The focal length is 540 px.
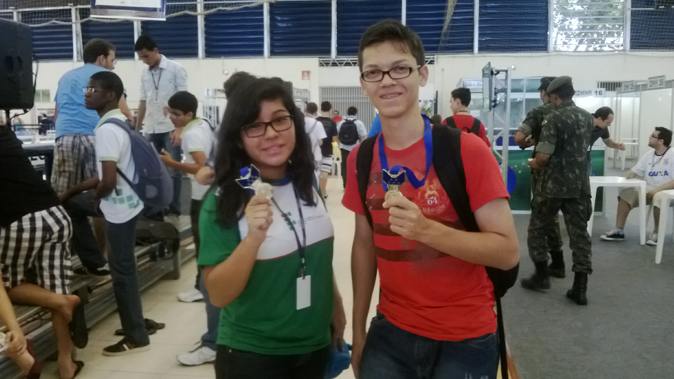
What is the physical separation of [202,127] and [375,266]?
234 cm

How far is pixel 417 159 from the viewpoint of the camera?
1.30 m

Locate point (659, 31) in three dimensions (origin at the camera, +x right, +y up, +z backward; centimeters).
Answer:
(896, 439, -1499)

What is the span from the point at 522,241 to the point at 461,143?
5211 millimetres

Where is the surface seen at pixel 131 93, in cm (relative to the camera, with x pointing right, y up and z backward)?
(-628, 292, -1630)

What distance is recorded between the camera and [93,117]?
3978 mm

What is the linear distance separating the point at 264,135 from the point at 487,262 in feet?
2.05

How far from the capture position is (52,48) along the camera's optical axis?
16.4 metres

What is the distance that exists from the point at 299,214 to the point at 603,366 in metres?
2.35

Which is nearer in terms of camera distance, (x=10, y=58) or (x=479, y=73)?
(x=10, y=58)

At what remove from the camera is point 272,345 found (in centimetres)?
135

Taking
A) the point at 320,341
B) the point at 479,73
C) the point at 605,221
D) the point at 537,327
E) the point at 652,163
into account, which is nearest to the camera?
the point at 320,341

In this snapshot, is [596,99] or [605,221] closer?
[605,221]

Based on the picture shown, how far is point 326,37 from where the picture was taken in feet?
53.0

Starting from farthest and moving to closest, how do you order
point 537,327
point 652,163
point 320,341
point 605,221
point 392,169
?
point 605,221
point 652,163
point 537,327
point 320,341
point 392,169

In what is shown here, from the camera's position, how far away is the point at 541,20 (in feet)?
49.9

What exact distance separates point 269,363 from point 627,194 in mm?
5903

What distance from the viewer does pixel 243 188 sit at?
4.35ft

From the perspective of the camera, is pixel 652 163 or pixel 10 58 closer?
pixel 10 58

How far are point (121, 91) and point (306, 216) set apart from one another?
6.99 feet

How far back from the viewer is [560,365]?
2.95m

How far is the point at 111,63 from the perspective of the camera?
4.16 metres

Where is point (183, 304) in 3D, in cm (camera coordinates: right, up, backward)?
(-120, -90, -416)
